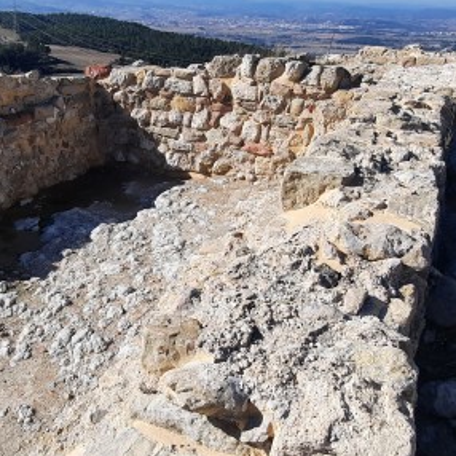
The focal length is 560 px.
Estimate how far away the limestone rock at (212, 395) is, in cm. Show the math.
Edge pixels: (162, 375), (253, 407)
True span ≈ 37.9 cm
Span in the image = sqrt((253 - 162)^2 + (407 - 375)^2) = 96 px
Depth = focal length * true span / span in the image = 560 * 37.9 / 96 = 221.1 cm
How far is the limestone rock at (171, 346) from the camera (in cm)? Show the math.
Edge pixels: (163, 317), (163, 373)
True span ≈ 25.4 cm
Span in the image = 373 - 317 = 56 px
Depth = focal length * true span / span in the image = 560 * 25.4 / 56 = 254.0 cm
